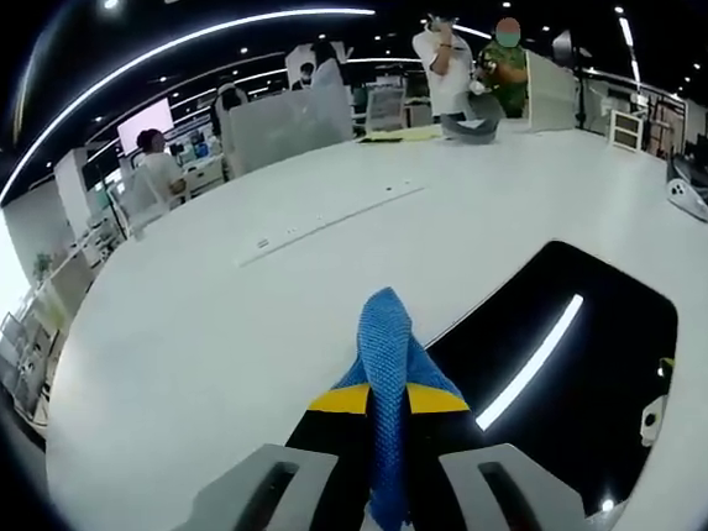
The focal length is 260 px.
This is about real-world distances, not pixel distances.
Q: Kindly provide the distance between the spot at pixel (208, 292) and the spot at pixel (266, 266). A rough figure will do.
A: 73 millimetres
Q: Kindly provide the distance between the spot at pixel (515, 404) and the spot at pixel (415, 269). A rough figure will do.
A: 136 millimetres
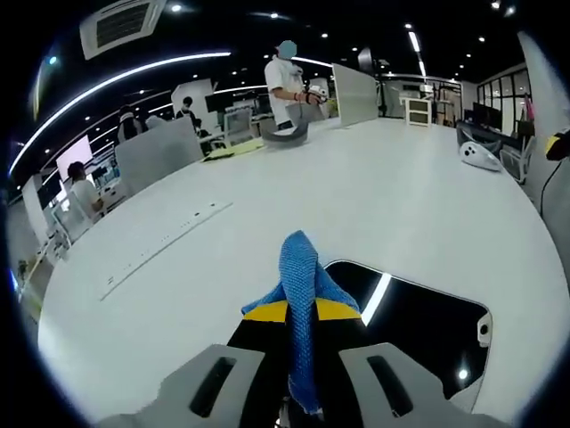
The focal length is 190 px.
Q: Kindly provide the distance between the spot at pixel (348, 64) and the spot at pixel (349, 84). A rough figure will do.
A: 5847 millimetres
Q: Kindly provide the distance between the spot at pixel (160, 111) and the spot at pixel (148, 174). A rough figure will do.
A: 5630 millimetres
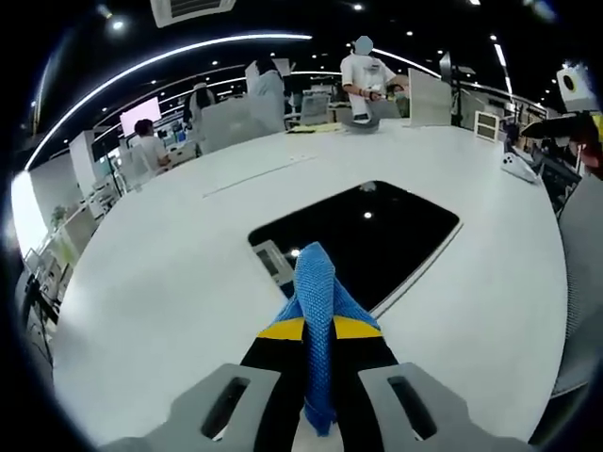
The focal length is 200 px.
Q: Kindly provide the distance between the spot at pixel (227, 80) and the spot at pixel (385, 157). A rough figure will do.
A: 6543 millimetres
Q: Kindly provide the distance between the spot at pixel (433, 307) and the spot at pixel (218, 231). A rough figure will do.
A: 265 millimetres
